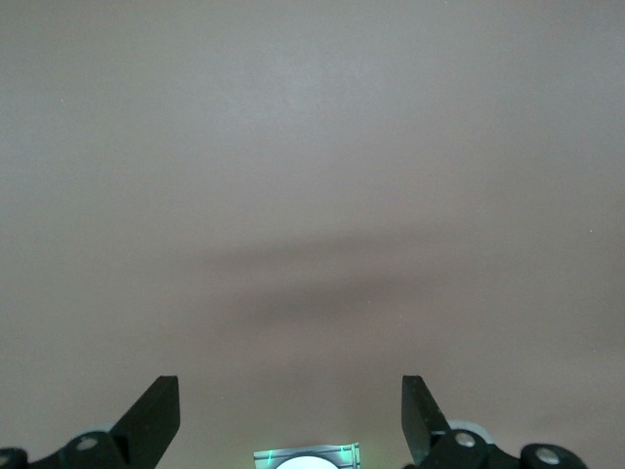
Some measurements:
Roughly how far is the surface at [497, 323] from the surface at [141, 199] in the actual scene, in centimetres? 61.8 centimetres.
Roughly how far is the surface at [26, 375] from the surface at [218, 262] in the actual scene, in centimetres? 39.7 centimetres.
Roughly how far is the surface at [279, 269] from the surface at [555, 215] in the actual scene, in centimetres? 45.0 centimetres.
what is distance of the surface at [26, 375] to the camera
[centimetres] 64.7 centimetres.
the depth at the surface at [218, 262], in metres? 0.608 metres.
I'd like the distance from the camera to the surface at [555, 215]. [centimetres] 60.1 centimetres.
